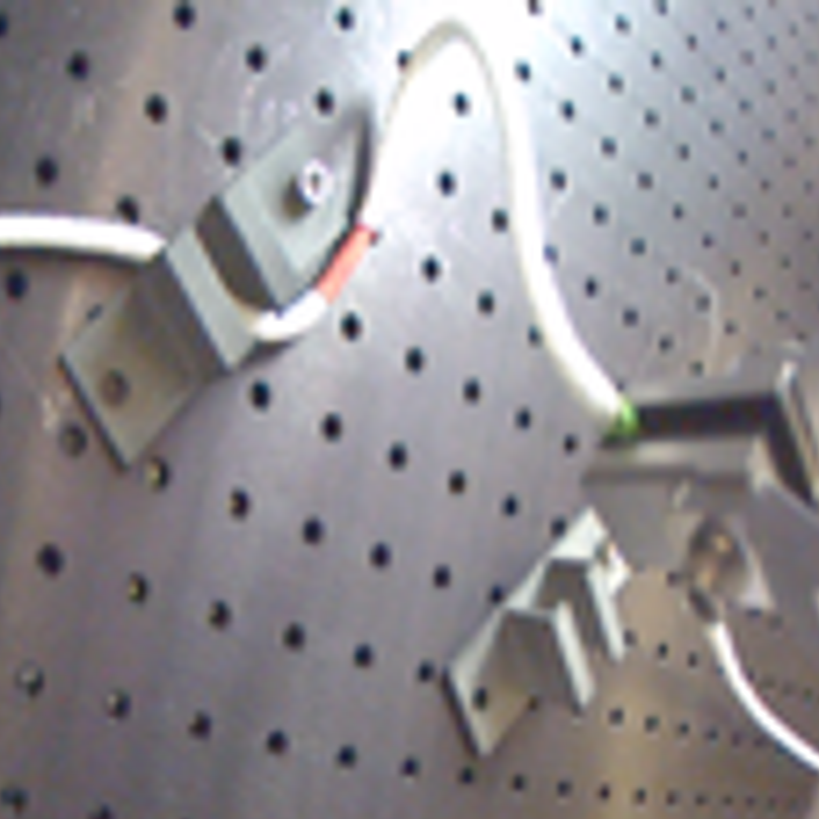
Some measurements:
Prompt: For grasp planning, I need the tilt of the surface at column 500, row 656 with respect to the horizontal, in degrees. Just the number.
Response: 1

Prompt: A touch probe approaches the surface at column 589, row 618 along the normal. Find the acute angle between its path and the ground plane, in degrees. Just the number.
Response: 5

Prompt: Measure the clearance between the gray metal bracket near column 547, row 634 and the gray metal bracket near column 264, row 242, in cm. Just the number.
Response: 10.5

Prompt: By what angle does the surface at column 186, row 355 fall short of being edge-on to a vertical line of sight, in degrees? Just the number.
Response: 14

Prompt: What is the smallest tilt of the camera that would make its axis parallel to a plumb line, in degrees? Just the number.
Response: 33

